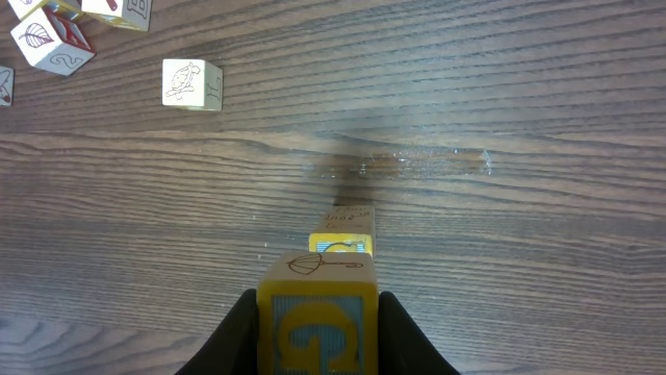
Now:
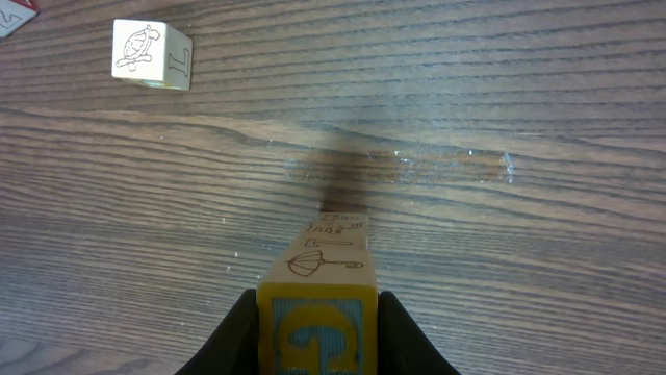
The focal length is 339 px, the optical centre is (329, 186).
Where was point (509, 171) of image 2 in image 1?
[488, 165]
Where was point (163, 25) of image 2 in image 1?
[202, 62]
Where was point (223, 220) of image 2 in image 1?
[253, 216]
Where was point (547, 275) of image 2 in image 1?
[525, 249]
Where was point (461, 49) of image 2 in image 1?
[443, 67]
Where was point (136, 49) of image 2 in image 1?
[181, 82]
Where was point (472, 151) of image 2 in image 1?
[457, 150]
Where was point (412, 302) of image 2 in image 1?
[414, 277]
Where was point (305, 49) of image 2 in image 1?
[315, 73]
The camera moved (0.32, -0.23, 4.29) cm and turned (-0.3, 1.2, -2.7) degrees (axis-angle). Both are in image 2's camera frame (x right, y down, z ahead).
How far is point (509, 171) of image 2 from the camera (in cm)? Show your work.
Same point in image 1: (488, 165)
Lens distortion: small
Corrected for the turn = (488, 165) rotated by (0.3, -1.2, 2.7) degrees = (480, 171)
Parallax in x = 480 - 509 = -29 px
Pixels from centre = 480 - 329 = 151 px
Depth = (focal length × move right - pixels from centre × move ahead) / parallax = (339 × 0.32 - 151 × 4.29) / (-29) = (108.48 - 647.79) / (-29) = -539.31 / (-29) = 18.6 cm
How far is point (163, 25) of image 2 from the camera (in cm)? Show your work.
Same point in image 1: (202, 62)
Lens distortion: small
Corrected for the turn = (202, 62) rotated by (0.3, -1.2, 2.7) degrees = (200, 53)
Parallax in x = 200 - 163 = 37 px
Pixels from centre = 200 - 329 = -129 px
Depth = (focal length × move right - pixels from centre × move ahead) / parallax = (339 × 0.32 - (-129) × 4.29) / 37 = (108.48 - (-553.41)) / 37 = 661.89 / 37 = 17.9 cm
